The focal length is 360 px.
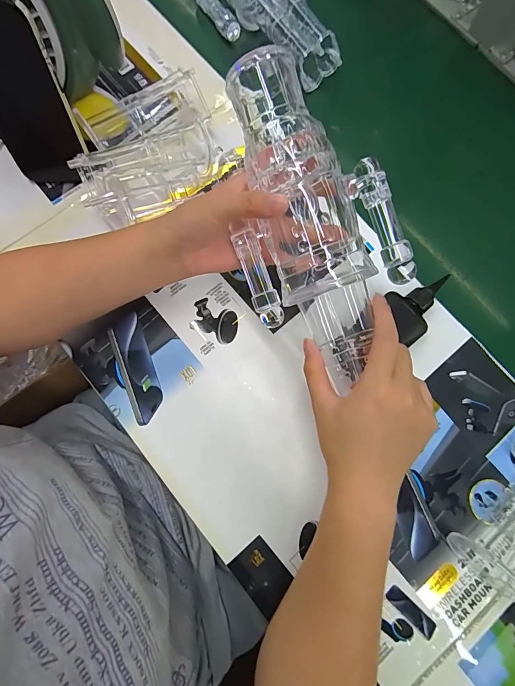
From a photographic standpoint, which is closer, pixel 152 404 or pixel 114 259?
pixel 114 259

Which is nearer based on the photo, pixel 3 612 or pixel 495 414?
pixel 3 612

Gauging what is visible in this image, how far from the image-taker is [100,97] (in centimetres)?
39.9

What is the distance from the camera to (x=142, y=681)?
23.8cm

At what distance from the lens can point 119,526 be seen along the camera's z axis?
31.5cm

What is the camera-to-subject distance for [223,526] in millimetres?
336

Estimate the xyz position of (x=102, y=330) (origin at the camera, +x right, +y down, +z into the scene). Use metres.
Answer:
(-0.160, -0.012, 0.382)

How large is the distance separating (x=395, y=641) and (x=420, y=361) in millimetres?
261

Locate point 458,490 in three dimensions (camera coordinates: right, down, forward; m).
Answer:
(0.198, 0.146, 0.349)

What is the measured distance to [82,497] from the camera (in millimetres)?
300

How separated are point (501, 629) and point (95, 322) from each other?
0.48m

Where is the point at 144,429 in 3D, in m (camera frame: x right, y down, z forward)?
(-0.110, 0.086, 0.358)

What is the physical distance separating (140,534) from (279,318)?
26.1 centimetres

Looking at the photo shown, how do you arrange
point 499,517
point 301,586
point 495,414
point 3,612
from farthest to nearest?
point 495,414, point 499,517, point 301,586, point 3,612

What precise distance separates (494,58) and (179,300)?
1.708 feet

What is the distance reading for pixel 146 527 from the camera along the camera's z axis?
380mm

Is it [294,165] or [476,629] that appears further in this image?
[476,629]

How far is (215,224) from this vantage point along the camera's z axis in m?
0.28

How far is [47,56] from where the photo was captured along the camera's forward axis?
1.070 ft

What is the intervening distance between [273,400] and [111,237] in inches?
8.23

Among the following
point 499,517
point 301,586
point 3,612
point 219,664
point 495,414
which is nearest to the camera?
point 3,612

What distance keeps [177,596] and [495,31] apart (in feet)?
2.48

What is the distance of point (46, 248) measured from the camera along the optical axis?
1.083 feet
